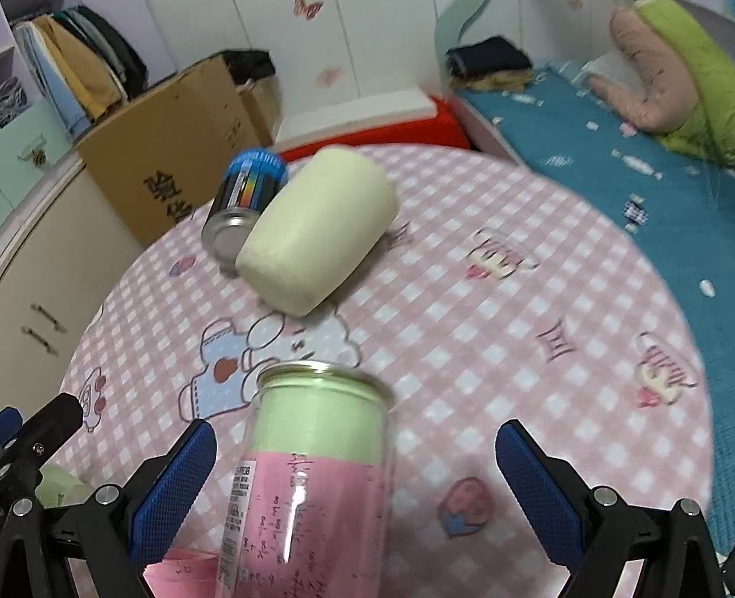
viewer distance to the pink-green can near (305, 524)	3.9 in.
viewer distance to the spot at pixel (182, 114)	27.8 in.
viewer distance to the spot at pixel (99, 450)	7.9 in.
